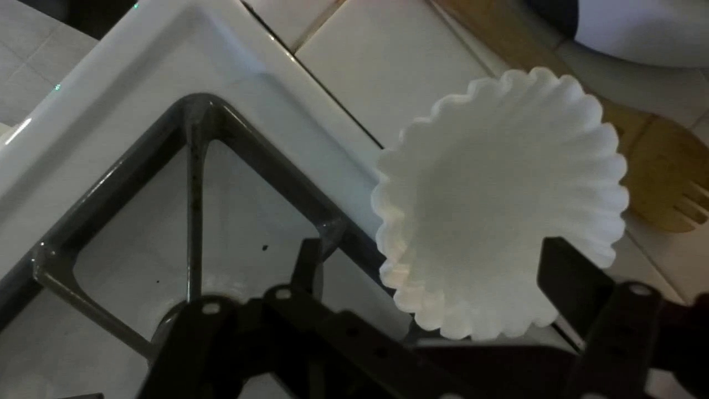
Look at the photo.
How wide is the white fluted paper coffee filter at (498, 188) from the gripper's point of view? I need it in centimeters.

13.8 centimetres

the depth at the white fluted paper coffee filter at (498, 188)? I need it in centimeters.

27.1 centimetres

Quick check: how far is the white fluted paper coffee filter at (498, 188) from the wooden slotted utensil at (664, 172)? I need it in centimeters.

12.0 centimetres

